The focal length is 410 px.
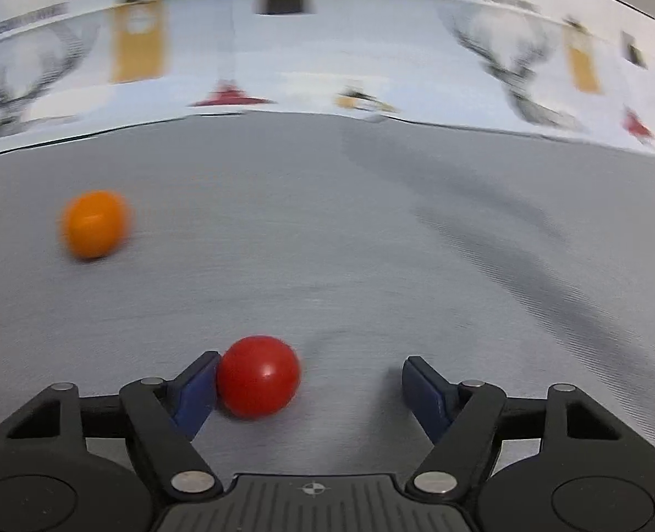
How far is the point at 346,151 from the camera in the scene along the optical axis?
29.3 cm

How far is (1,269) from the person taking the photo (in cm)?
17.3

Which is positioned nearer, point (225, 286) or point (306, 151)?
point (225, 286)

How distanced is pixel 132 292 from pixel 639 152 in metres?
0.602

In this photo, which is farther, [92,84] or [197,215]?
[92,84]

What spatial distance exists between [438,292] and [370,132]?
0.183m

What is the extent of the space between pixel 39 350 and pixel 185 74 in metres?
0.343

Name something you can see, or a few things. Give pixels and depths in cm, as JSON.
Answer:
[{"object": "red cherry tomato", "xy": [259, 376], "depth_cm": 11.7}, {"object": "small orange fruit", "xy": [95, 223], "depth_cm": 18.0}]

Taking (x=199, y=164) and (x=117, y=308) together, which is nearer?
(x=117, y=308)

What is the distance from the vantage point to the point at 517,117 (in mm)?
424

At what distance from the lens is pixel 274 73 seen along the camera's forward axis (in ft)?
1.323

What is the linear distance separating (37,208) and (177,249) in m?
0.116

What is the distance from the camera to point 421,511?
5.1cm

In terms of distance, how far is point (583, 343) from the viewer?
166 millimetres

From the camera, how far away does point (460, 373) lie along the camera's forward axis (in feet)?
0.499

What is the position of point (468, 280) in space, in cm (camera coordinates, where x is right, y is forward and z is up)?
(7.0, 19.7, -0.7)

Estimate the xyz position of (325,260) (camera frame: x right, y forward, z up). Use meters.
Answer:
(-0.001, 0.201, 0.003)

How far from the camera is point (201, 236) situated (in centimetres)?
20.7
